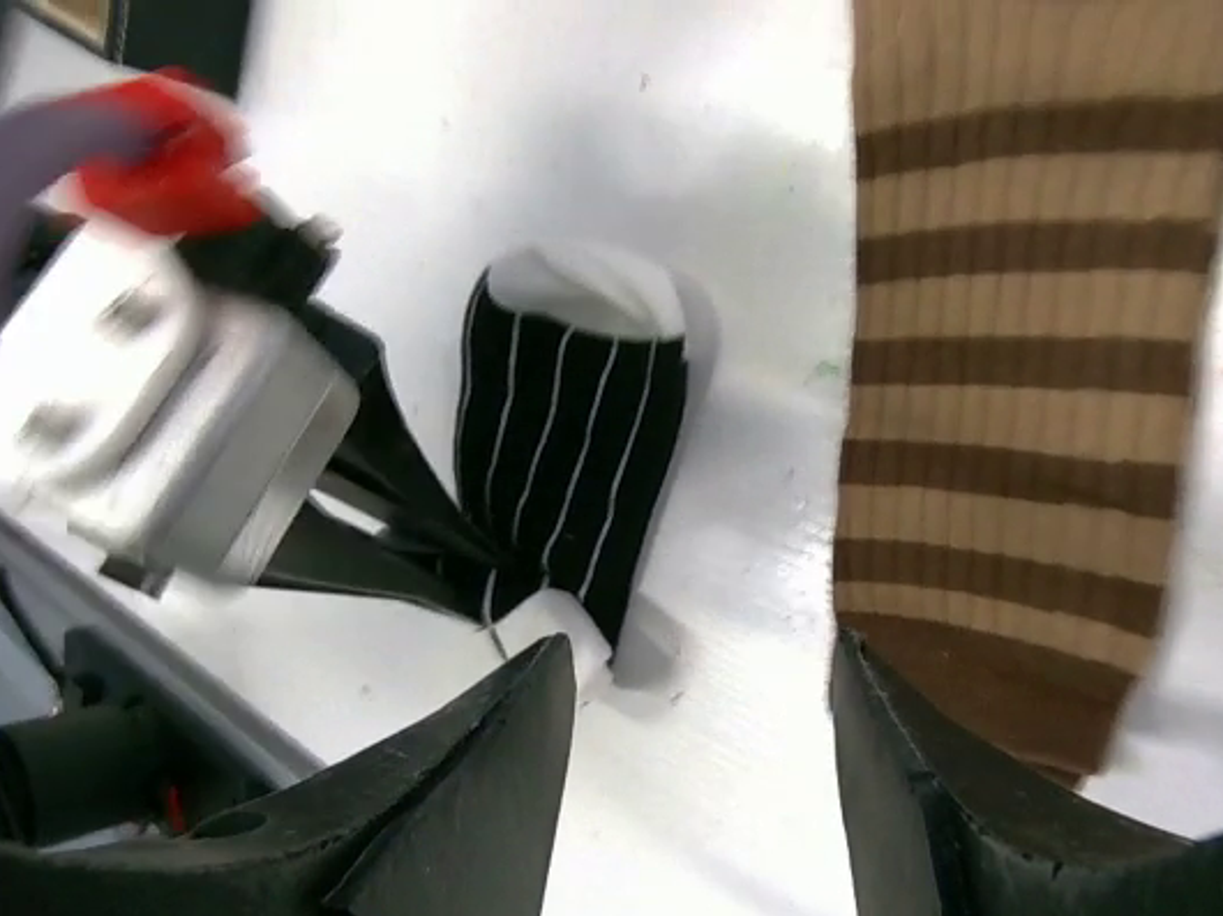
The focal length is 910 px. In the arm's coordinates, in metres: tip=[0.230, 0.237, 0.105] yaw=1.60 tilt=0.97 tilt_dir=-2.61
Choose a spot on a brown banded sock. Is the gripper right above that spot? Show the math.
Brown banded sock: pixel (1048, 144)
Where the gripper would land: (921, 604)
Gap right in the image ≈ 0.030 m
Gap up in the image ≈ 0.102 m
Image right, in the arm's axes = (cos(yaw), sin(yaw)) = (cos(1.60), sin(1.60)) = (-0.029, 1.000)
Image up, in the arm's axes = (-sin(yaw), cos(yaw)) = (-1.000, -0.029)
Move = gap right * image right + gap up * image up = 0.030 * (-0.029, 1.000) + 0.102 * (-1.000, -0.029) = (-0.103, 0.027) m
New position = tip + move = (0.230, 0.237) + (-0.103, 0.027) = (0.127, 0.264) m
Distance to move = sqrt((-0.103)^2 + 0.027^2) = 0.106 m
Lined up (within 0.02 m)? 0.106 >= 0.02, so no
